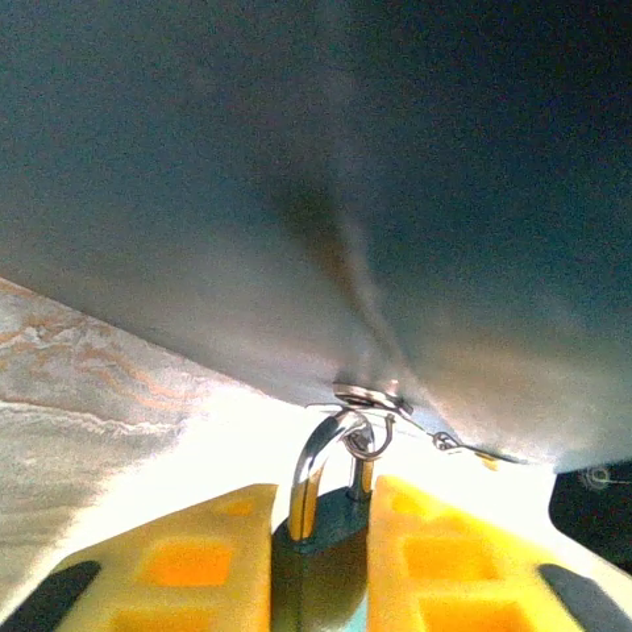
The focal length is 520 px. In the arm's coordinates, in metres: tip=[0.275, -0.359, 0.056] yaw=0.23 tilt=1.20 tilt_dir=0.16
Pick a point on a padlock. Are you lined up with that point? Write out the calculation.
Padlock: at (327, 560)
Where the gripper would land, going straight down: (133, 450)
Gap right in the picture ≈ -0.015 m, ignoring height (the point only appears right of the landing spot because of the viewpoint)
Gap up in the picture ≈ 0.009 m, ignoring height (the point only appears below the landing spot because of the viewpoint)
Picture right, in the arm's axes = (cos(yaw), sin(yaw)) = (cos(0.23), sin(0.23)) = (0.974, 0.228)
Picture up, in the arm's axes = (-sin(yaw), cos(yaw)) = (-0.228, 0.974)
Move = gap right * picture right + gap up * picture up = -0.015 * (0.974, 0.228) + 0.009 * (-0.228, 0.974) = (-0.017, 0.005) m
Target = tip + move = (0.275, -0.359) + (-0.017, 0.005) = (0.258, -0.354) m
Distance to move = sqrt((-0.017)^2 + 0.005^2) = 0.018 m
Lined up (within 0.02 m)? 0.018 < 0.02, so yes
